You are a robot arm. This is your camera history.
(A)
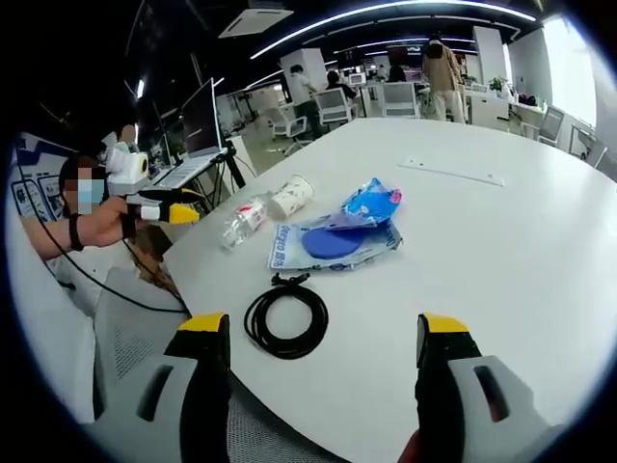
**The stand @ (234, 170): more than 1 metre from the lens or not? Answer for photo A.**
no

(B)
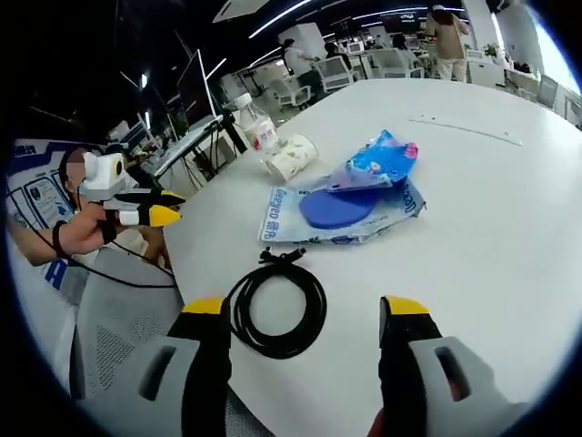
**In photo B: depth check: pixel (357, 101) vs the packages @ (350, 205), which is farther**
pixel (357, 101)

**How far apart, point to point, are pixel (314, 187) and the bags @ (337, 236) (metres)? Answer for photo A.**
0.215 metres

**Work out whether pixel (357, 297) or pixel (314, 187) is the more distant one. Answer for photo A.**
pixel (314, 187)

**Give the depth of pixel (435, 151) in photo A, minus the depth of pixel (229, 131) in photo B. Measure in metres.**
-0.130 metres

